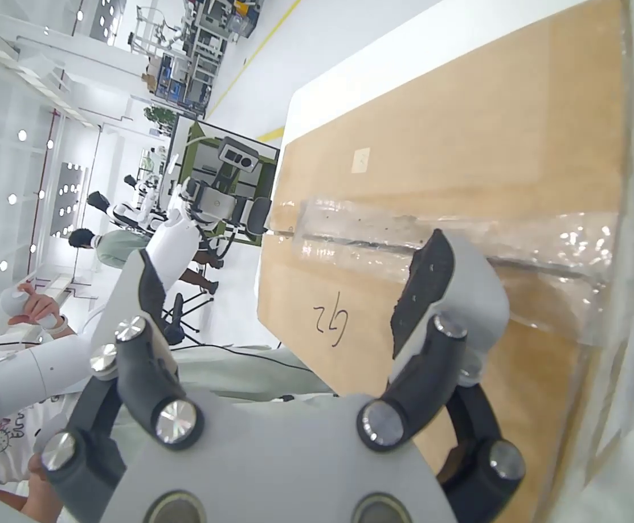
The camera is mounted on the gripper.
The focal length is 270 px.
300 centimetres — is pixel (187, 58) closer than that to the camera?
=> nope
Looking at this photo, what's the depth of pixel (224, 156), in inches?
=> about 16.9 inches
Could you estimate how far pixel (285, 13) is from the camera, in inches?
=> about 100.8 inches
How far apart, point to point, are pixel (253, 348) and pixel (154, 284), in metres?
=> about 0.829 metres
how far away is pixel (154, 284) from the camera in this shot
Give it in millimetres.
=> about 98 millimetres
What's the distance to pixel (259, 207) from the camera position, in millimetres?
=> about 416 millimetres
